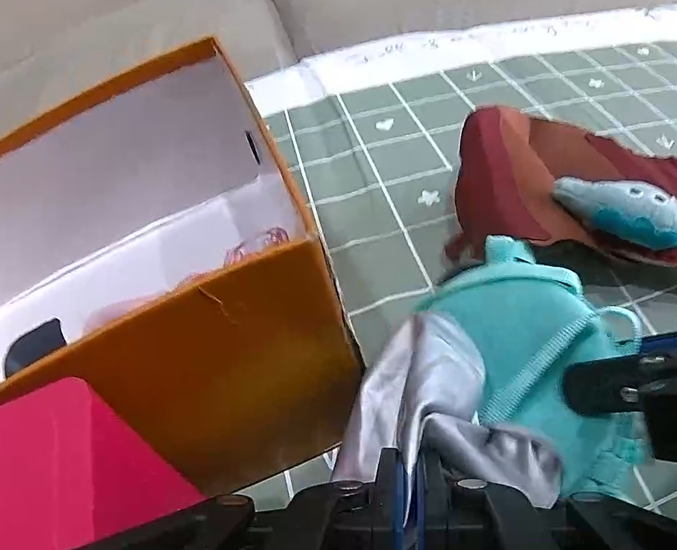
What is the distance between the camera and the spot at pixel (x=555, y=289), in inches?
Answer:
6.7 in
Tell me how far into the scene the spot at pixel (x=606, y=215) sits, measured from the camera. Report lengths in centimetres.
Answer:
22.2 cm
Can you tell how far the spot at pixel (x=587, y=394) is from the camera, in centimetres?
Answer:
15.0 cm
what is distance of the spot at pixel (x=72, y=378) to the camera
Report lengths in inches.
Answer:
4.9 in
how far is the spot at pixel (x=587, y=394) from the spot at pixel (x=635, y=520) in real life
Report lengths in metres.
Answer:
0.085 m
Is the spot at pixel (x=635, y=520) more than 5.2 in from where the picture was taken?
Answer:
no
